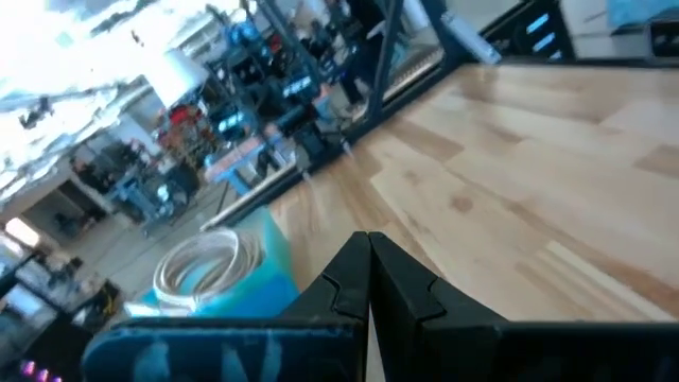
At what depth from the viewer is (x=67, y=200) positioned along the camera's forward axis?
14.367 feet

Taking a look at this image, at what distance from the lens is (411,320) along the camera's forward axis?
64 mm

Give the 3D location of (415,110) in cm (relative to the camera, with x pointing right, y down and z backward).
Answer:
(15.0, -17.2, -70.9)

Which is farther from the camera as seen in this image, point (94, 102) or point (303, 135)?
point (94, 102)

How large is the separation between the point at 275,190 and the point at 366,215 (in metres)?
0.347

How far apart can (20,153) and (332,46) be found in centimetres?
418.2

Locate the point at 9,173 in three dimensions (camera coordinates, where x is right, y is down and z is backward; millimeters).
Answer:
(-3955, -243, -4035)

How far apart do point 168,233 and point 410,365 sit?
5.141 meters

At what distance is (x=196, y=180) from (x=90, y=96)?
1.613 m

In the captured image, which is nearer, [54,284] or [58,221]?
[54,284]

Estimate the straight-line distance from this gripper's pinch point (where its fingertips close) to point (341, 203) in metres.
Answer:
0.465

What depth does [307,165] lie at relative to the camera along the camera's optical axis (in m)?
0.760

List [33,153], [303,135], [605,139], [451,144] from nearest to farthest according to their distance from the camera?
[605,139], [451,144], [303,135], [33,153]

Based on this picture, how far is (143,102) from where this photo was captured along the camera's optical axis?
446.5 centimetres

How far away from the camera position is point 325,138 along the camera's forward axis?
75.7 centimetres

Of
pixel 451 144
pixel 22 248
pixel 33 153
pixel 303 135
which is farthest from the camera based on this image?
pixel 33 153

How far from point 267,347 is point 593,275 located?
11.18 inches

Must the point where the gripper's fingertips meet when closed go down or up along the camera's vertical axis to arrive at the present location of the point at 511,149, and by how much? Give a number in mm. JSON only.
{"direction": "up", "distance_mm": 73}

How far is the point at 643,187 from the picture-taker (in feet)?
0.896

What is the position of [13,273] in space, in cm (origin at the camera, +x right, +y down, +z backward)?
(-318.1, 76.6, -328.9)

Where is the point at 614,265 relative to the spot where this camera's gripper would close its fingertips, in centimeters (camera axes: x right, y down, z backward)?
(18.2, 3.2, -13.0)

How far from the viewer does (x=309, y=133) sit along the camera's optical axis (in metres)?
0.739

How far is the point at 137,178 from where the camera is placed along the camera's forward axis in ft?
15.219

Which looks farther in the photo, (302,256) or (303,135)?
(303,135)

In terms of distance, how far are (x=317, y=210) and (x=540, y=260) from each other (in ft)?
1.267

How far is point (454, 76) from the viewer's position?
73.3cm

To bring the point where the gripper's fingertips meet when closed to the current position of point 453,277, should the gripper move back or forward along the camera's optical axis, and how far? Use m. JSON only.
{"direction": "forward", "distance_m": 0.206}
